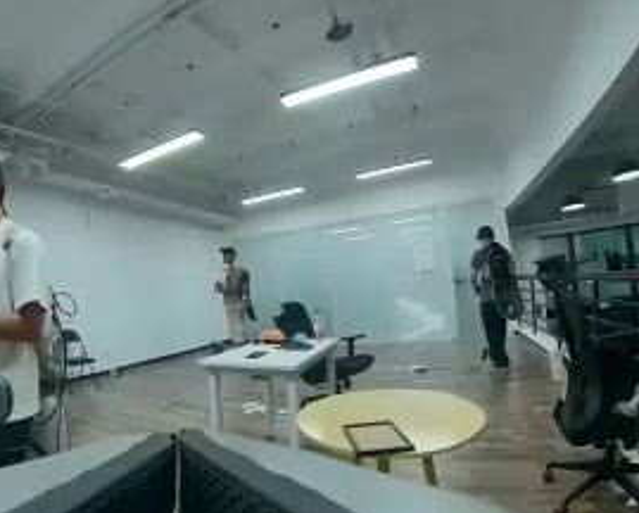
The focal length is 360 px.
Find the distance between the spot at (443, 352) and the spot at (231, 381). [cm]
~318.5cm
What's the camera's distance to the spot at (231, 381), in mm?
~4338mm
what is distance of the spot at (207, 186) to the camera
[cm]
~631.4cm
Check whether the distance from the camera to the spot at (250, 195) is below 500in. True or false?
true
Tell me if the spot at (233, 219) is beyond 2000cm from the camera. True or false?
false
